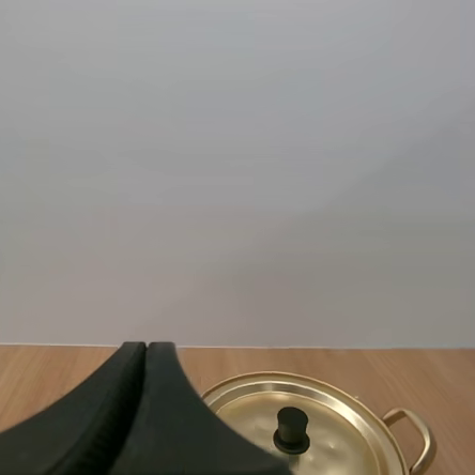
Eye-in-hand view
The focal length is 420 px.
From the image, the width of the black knob at <291, 439> is estimated at 0.8 inches.
The depth of the pot at <341, 451> is 12.5 inches.
Lengthwise, the black knob at <291, 439> comes in at around 1.3 inches.
The actual distance between the pot at <341, 451> and the black knob at <291, 439> is close to 1.7 inches.
